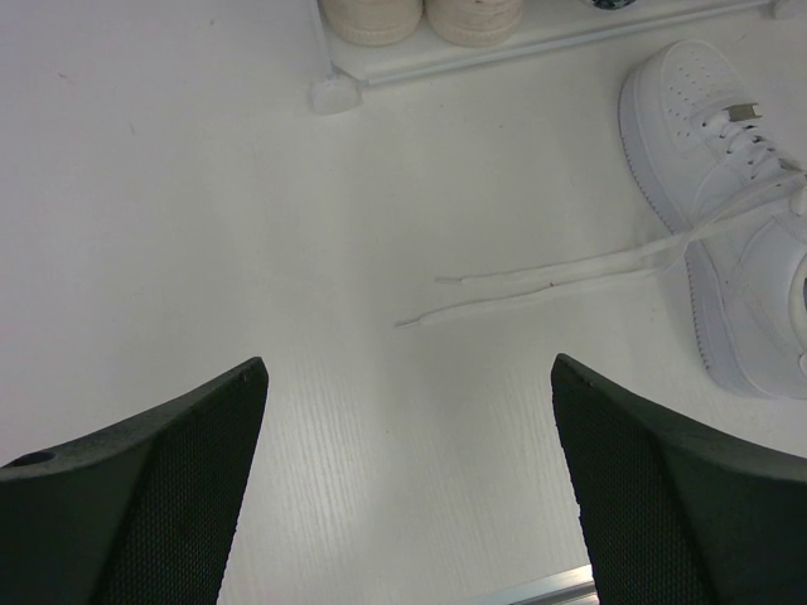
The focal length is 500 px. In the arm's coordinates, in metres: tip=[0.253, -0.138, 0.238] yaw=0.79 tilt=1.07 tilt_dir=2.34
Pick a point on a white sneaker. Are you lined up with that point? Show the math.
White sneaker: at (704, 160)
Going straight down, the gripper lands at: (399, 387)
Offset right in the image ~ 0.211 m
Offset up in the image ~ 0.150 m
Image right, in the arm's axes = (cos(yaw), sin(yaw)) = (cos(0.79), sin(0.79)) = (0.704, 0.710)
Image up, in the arm's axes = (-sin(yaw), cos(yaw)) = (-0.710, 0.704)
Move = offset right * image right + offset up * image up = 0.211 * (0.704, 0.710) + 0.150 * (-0.710, 0.704) = (0.042, 0.255) m
New position = tip + move = (0.253, -0.138) + (0.042, 0.255) = (0.295, 0.117) m
Length of the move = sqrt(0.042**2 + 0.255**2) = 0.258 m
Lined up (within 0.02 m)? 0.258 >= 0.02, so no
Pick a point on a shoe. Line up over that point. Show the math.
Shoe: at (362, 22)
Going straight down, the gripper lands at: (399, 387)
Offset right in the image ~ -0.027 m
Offset up in the image ~ 0.274 m
Image right, in the arm's axes = (cos(yaw), sin(yaw)) = (cos(0.79), sin(0.79)) = (0.704, 0.710)
Image up, in the arm's axes = (-sin(yaw), cos(yaw)) = (-0.710, 0.704)
Move = offset right * image right + offset up * image up = -0.027 * (0.704, 0.710) + 0.274 * (-0.710, 0.704) = (-0.214, 0.174) m
New position = tip + move = (0.253, -0.138) + (-0.214, 0.174) = (0.039, 0.036) m
Length of the move = sqrt((-0.214)**2 + 0.174**2) = 0.276 m
Already lined up (within 0.02 m)? 0.276 >= 0.02, so no
